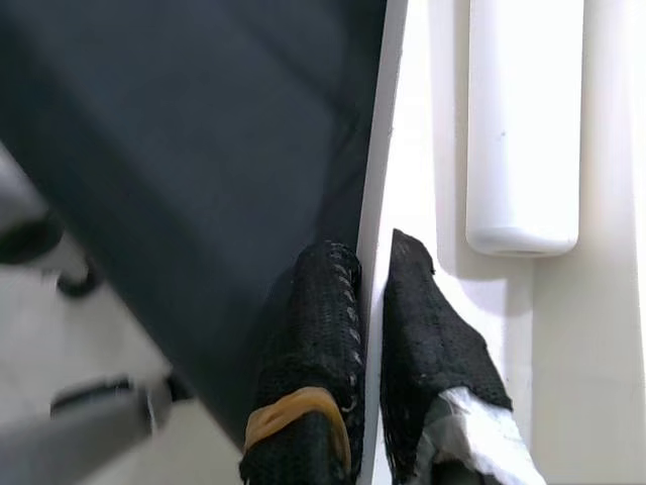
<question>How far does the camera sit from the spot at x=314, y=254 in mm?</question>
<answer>85 mm.</answer>
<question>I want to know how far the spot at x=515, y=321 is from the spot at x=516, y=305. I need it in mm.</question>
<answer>5 mm.</answer>
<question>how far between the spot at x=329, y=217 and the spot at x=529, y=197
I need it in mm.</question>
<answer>50 mm.</answer>
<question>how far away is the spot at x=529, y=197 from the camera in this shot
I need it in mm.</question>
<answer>100 mm.</answer>
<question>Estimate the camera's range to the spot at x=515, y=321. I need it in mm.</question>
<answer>122 mm.</answer>
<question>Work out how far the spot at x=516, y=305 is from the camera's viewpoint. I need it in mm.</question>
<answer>121 mm.</answer>
